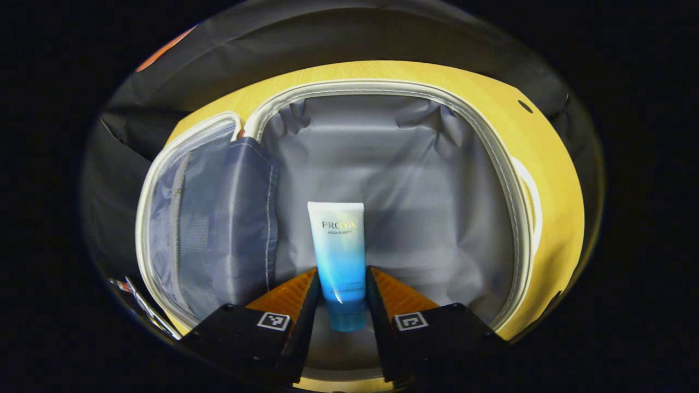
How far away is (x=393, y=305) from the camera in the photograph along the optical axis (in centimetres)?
8.1

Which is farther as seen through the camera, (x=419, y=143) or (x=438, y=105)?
(x=419, y=143)

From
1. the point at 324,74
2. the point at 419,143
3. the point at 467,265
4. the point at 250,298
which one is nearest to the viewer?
the point at 250,298

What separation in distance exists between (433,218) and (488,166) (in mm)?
76

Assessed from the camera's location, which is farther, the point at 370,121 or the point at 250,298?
the point at 370,121

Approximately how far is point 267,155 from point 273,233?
7.4cm

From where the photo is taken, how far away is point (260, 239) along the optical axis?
11.1cm

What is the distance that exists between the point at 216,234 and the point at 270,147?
0.096m

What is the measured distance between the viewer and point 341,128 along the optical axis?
172 mm

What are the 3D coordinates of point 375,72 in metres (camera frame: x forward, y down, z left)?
(0.227, -0.255, -0.048)

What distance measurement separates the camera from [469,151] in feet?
0.414

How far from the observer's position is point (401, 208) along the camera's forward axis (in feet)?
0.496

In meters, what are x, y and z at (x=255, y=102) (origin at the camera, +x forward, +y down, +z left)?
(0.230, -0.193, 0.165)

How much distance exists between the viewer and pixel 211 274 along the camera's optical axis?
0.080 meters

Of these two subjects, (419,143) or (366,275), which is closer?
(366,275)

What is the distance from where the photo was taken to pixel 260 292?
0.317 ft

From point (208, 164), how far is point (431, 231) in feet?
0.789

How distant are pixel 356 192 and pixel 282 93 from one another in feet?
0.420

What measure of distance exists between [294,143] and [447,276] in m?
0.215

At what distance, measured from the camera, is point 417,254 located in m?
0.138

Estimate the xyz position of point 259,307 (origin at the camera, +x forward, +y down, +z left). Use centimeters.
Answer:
(7.3, 7.3, 5.3)

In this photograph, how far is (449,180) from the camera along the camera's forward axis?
0.490ft

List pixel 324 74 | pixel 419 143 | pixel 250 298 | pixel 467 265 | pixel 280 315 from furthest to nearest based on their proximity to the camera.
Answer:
pixel 324 74, pixel 419 143, pixel 467 265, pixel 250 298, pixel 280 315
